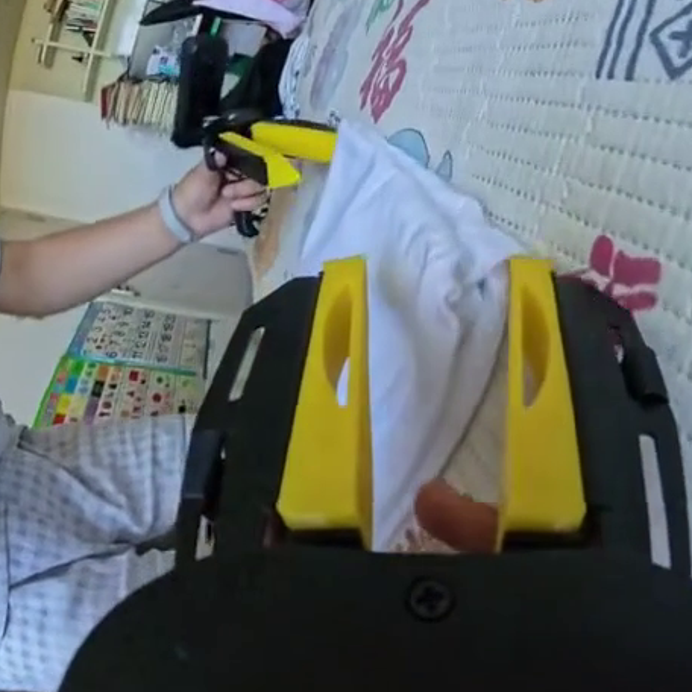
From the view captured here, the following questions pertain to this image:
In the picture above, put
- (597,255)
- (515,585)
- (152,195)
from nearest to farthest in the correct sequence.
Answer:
(515,585) < (597,255) < (152,195)

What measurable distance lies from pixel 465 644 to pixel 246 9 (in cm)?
157.1

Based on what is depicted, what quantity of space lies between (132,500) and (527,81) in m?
0.65

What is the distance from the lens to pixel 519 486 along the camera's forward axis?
64 millimetres

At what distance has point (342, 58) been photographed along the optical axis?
0.46 m

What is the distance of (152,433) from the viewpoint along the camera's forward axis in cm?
61.9

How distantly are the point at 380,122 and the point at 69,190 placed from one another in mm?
3345

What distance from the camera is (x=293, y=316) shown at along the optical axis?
100 mm

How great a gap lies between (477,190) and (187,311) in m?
2.59

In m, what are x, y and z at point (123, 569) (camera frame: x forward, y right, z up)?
(0.464, -0.276, -0.273)

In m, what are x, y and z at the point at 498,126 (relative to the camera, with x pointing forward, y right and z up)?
(0.175, 0.070, 0.103)

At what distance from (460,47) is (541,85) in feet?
0.29

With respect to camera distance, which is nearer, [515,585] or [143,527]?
[515,585]

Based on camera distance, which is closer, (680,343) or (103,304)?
(680,343)

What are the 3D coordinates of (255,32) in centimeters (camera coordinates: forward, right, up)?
(218.6, -65.3, 186.7)

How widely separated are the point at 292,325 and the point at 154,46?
3.04 meters

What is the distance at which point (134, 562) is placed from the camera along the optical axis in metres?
0.48

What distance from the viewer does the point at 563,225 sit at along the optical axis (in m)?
0.14

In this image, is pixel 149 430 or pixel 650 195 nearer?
pixel 650 195

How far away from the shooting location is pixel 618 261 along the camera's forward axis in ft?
0.38

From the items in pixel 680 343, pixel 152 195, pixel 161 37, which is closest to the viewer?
pixel 680 343

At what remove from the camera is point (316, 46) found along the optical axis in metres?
0.63

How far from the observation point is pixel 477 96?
0.627ft
